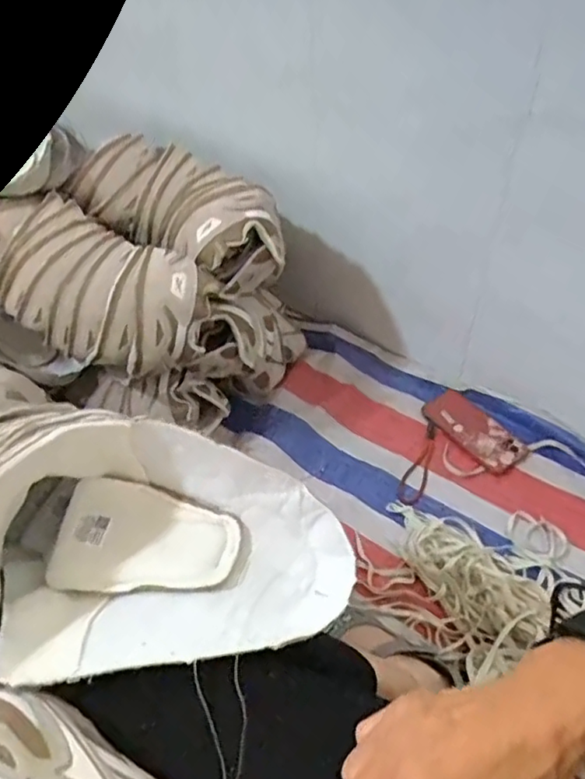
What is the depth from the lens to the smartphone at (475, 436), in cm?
92.2
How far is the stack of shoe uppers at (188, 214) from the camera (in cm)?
85.1
